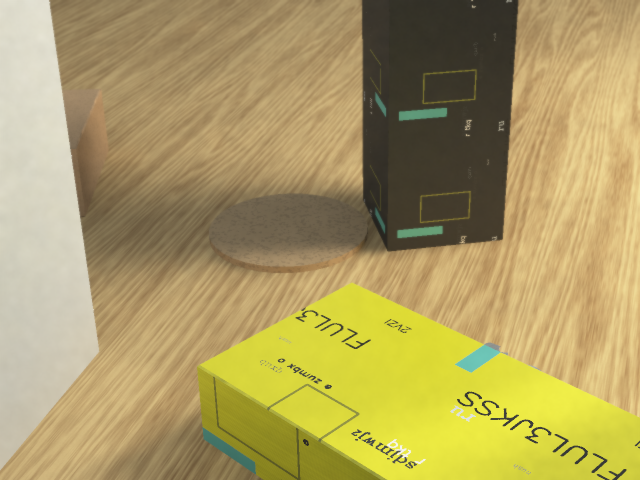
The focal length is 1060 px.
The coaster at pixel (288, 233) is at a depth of 60.8 cm.
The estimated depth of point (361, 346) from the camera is 44.1 cm.
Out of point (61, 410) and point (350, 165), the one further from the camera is point (350, 165).
